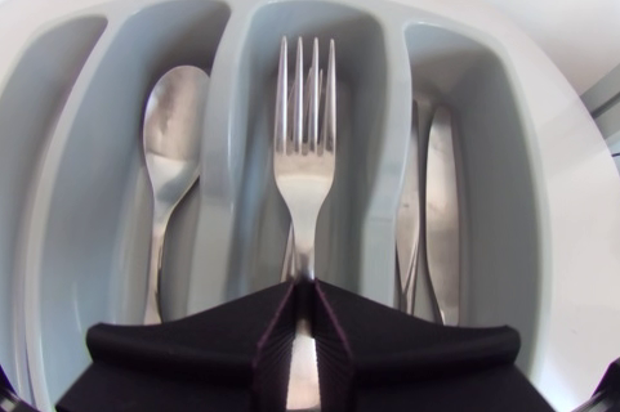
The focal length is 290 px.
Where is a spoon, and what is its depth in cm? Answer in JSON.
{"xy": [174, 110], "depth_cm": 12.4}
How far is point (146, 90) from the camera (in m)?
0.133
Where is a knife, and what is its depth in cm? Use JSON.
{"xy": [441, 166], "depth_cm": 14.6}
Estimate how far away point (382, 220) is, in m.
0.114
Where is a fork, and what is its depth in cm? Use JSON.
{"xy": [303, 146], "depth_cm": 11.4}
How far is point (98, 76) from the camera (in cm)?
9.3
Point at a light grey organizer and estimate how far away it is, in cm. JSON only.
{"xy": [77, 210], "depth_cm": 9.4}
